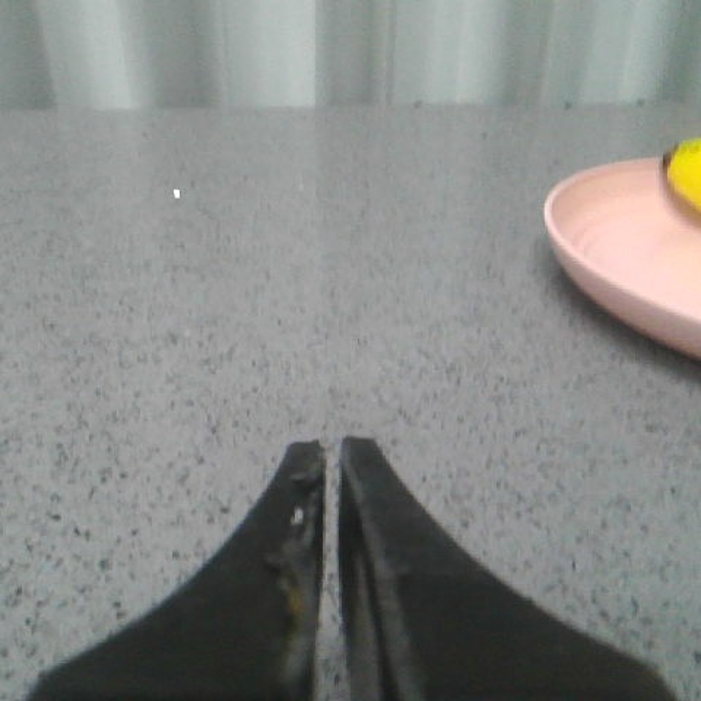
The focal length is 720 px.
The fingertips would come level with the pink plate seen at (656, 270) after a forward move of 0.214 meters.
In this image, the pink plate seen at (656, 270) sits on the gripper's right.
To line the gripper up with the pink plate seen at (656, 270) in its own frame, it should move 0.151 meters to the right and 0.021 meters down.
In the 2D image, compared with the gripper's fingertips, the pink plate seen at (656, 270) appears higher.
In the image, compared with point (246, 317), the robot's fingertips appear lower.
